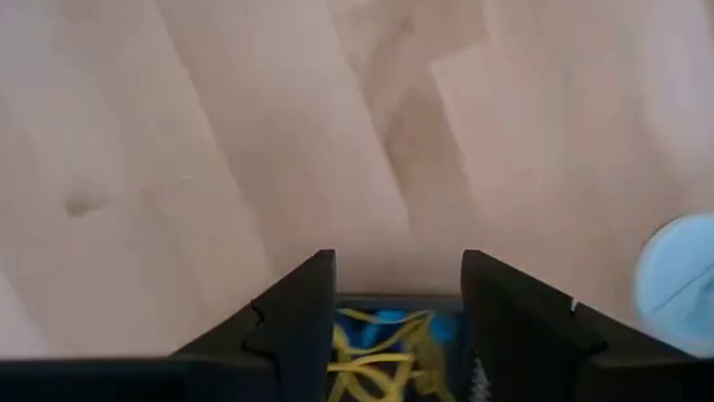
Between the spot at pixel (188, 145) and the spot at pixel (205, 372), the nearer to the camera turns out to be the spot at pixel (205, 372).
The spot at pixel (46, 158) sits 24 cm from the camera.
The z-distance from the camera to the spot at pixel (446, 1) is 27 cm.
